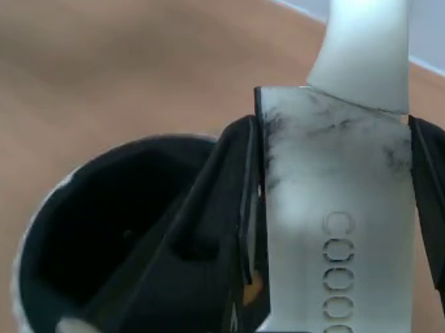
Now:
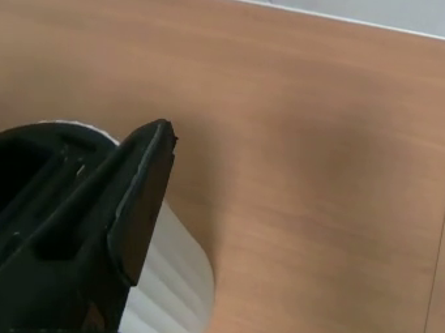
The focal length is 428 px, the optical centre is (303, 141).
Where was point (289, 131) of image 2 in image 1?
hidden
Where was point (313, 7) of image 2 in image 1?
[443, 66]
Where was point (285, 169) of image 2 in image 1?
hidden
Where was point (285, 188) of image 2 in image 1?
hidden
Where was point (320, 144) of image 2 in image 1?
hidden
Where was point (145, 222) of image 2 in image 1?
on the gripper
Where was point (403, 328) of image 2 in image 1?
out of view
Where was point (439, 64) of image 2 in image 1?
out of view
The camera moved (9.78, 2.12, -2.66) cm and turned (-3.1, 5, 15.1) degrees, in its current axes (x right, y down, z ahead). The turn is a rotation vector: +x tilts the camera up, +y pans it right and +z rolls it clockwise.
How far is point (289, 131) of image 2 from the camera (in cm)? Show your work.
In image 1: hidden, so can't triangulate
Depth ≈ 53.2 cm
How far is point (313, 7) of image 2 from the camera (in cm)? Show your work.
In image 1: (443, 66)
Lens distortion: small
With the camera's turn undone = (443, 66) rotated by (3.1, -5, -15.1) degrees = (378, 15)
Parallax in x = 378 - 313 = 65 px
Pixels from centre = 378 - 303 = 75 px
Depth = (focal length × move right - pixels from centre × move ahead) / parallax = (428 × 9.78 - 75 × (-2.66)) / 65 = (4185.84 - (-199.5)) / 65 = 4385.34 / 65 = 67.5 cm
